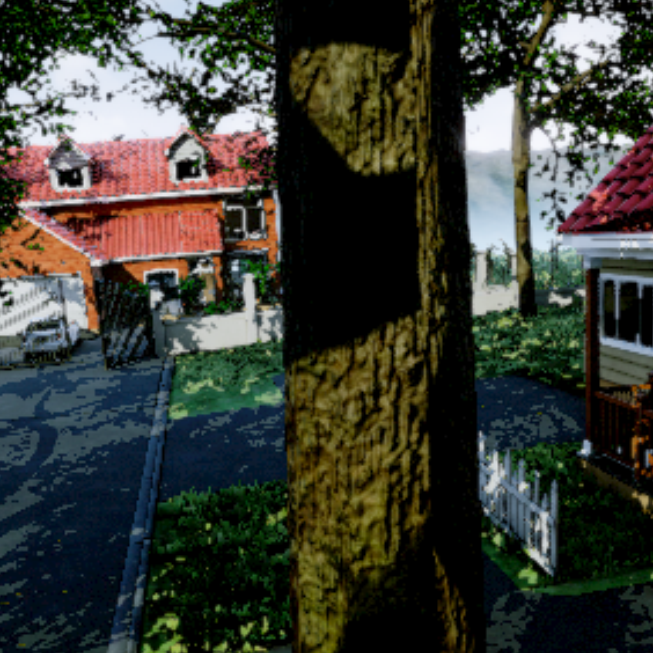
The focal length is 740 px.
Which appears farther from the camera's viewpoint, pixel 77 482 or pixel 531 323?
pixel 531 323

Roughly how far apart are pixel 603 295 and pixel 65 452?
36.7 feet

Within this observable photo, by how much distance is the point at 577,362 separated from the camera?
18049 mm

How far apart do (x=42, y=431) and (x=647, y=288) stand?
499 inches

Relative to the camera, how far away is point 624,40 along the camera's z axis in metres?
25.3

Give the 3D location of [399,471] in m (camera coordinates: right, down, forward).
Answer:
(0.24, 0.50, 2.51)

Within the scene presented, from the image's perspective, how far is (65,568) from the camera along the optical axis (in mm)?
9080

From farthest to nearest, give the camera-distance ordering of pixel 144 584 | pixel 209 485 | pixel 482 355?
pixel 482 355, pixel 209 485, pixel 144 584

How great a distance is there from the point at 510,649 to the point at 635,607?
146 cm

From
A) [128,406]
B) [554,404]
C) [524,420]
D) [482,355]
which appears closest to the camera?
[524,420]

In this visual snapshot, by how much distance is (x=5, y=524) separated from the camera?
10670 mm

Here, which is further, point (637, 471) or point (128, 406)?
point (128, 406)

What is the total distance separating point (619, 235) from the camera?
926cm

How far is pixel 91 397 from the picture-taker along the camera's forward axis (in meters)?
19.6

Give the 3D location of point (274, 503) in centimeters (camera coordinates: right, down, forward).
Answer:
(-79, 261, 1063)

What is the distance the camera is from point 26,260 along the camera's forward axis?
3189cm

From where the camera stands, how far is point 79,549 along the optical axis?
963 centimetres

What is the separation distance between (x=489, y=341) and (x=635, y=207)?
873 cm

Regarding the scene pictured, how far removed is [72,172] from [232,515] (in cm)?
3150

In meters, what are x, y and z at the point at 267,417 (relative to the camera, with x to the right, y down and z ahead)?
(-1.32, 2.01, 15.80)

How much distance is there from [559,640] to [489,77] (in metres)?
24.2

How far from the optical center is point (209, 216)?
38555mm

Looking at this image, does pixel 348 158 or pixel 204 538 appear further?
pixel 204 538
